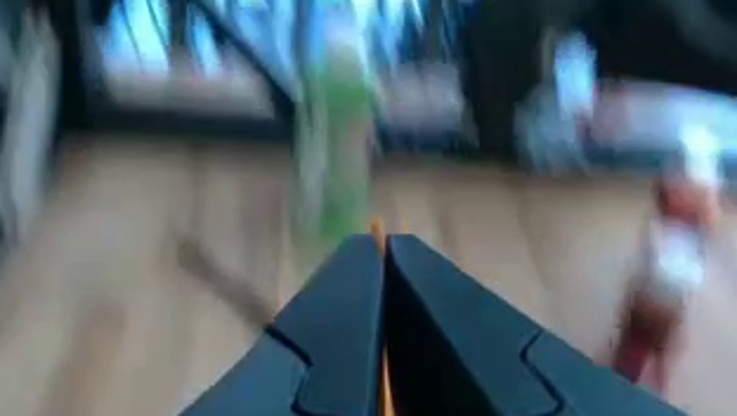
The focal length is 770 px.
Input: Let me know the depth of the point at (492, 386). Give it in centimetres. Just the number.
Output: 6.8
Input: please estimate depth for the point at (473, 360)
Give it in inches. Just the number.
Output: 2.8
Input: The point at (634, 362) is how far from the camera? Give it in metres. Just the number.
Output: 0.454
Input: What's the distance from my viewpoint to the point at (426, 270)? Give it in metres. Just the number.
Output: 0.093
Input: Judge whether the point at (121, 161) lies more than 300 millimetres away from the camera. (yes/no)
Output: yes
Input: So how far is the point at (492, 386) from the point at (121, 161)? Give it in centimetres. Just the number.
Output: 60.0
